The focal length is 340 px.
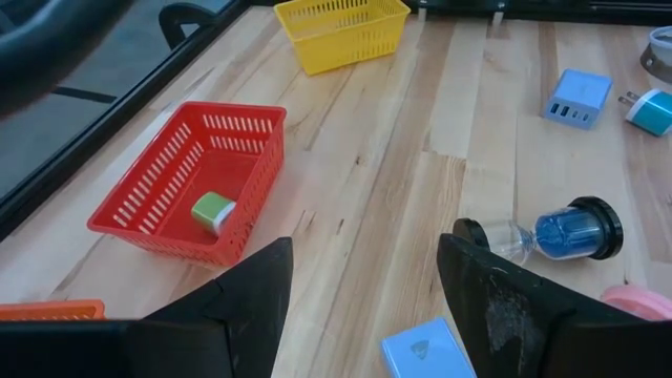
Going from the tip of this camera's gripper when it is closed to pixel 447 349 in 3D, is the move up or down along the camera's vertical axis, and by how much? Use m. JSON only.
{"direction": "down", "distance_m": 0.075}

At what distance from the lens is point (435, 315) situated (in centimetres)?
24.1

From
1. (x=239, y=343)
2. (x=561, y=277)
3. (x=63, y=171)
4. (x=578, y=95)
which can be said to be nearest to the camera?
(x=239, y=343)

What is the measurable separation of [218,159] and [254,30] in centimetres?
29.0

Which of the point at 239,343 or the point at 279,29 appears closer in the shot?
the point at 239,343

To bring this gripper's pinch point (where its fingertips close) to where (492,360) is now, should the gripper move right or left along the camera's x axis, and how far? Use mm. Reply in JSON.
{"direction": "right", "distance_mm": 25}

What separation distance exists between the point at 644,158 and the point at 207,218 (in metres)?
0.39

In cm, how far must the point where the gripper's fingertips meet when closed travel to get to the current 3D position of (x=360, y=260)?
16.8

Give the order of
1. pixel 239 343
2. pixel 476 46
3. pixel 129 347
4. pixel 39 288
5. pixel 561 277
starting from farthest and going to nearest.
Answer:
pixel 476 46
pixel 39 288
pixel 561 277
pixel 239 343
pixel 129 347

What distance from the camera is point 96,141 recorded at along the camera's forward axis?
1.292 ft

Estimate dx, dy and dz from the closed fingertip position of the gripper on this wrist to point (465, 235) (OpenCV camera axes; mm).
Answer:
(80, 12, 130)

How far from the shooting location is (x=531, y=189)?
0.983 ft

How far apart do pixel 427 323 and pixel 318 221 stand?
0.423 feet

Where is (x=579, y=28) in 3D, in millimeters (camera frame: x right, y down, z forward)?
(322, -219, 449)

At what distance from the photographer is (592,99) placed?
0.33 meters

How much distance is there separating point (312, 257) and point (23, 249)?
27.5 centimetres

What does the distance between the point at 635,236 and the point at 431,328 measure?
18.8cm

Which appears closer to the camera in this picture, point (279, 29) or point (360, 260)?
point (360, 260)

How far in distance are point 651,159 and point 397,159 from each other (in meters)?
0.23

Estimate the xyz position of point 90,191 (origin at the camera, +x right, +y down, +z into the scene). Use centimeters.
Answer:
(-25.9, -0.1, 35.3)

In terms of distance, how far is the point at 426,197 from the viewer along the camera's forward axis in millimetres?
306

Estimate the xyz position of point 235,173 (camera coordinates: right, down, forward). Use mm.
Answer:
(-104, -19, 347)

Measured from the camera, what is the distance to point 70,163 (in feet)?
1.22

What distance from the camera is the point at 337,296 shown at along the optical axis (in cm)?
25.7

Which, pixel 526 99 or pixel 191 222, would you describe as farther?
pixel 526 99

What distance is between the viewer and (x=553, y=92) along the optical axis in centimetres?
34.0

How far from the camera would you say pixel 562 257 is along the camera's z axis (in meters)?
0.24
